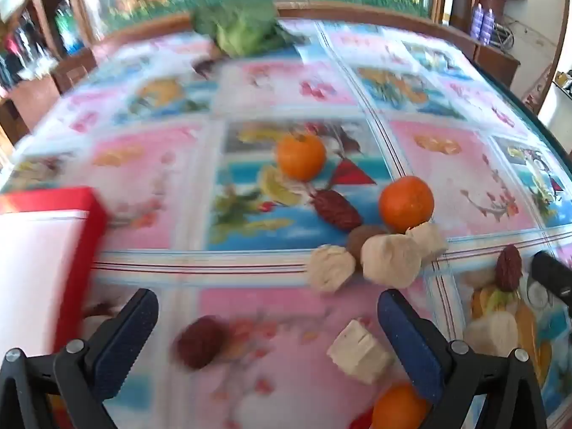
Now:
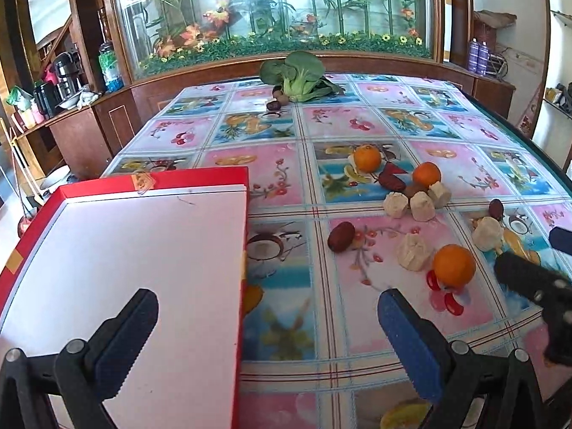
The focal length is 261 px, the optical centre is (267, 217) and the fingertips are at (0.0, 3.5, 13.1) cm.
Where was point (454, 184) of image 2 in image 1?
[454, 209]
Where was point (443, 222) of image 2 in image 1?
[419, 302]
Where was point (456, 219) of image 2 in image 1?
[446, 292]
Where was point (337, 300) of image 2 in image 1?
out of view
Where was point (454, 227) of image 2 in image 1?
[439, 311]
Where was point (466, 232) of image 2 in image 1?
[456, 323]
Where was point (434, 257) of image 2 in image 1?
[377, 400]
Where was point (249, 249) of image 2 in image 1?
[79, 330]
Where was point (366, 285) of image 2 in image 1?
out of view
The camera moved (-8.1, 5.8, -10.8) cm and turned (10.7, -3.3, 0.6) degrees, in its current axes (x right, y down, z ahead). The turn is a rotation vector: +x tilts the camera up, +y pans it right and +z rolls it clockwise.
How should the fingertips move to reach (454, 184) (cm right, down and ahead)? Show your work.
Match in image 1: (454, 209)
Lens distortion: too large to triangulate
Depth by eye ≈ 24.4 cm
Right of the camera ≈ 21.8 cm
Down from the camera ≈ -3.8 cm
Offset = (right, down, depth) − fingertips = (21.8, -3.8, 24.4) − (0.0, 3.5, 13.1) = (21.8, -7.3, 11.3) cm
If I closed now, would that point be between the fingertips? no
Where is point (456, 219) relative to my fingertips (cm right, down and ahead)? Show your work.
Match in image 1: (446, 292)
Lens distortion: too large to triangulate
Depth by eye ≈ 20.6 cm
Right of the camera ≈ 18.6 cm
Down from the camera ≈ 0.2 cm
Offset = (right, down, depth) − fingertips = (18.6, 0.2, 20.6) − (0.0, 3.5, 13.1) = (18.6, -3.3, 7.5) cm
If I closed now, would that point be between the fingertips? no
